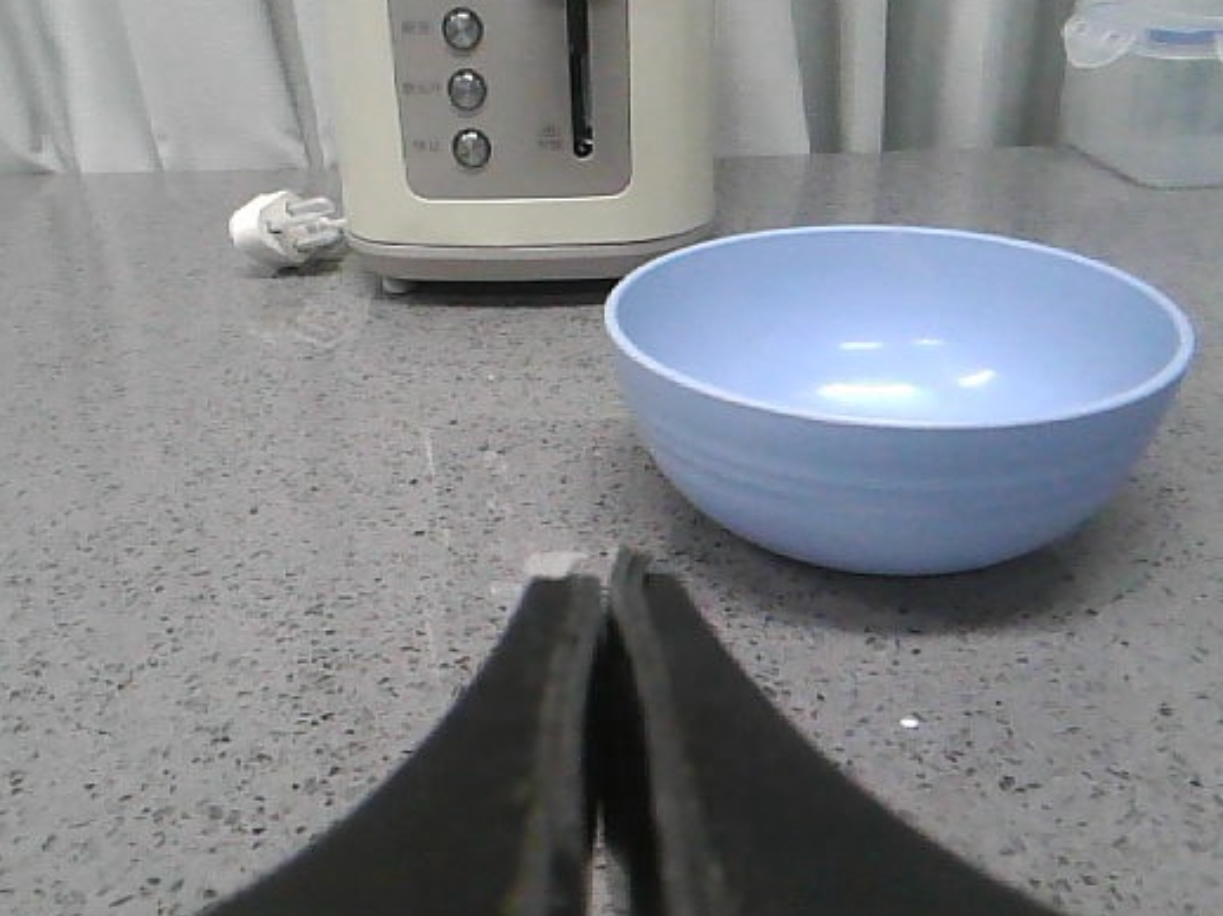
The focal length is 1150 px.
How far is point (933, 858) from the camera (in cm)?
6.9
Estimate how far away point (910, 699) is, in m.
0.234
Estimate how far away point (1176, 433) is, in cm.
33.8
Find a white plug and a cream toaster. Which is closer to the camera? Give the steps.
White plug: pixel (282, 230), depth ~ 48.6 cm
Cream toaster: pixel (518, 69), depth ~ 40.8 cm
Comparison: 40.8 < 48.6
Closer: cream toaster
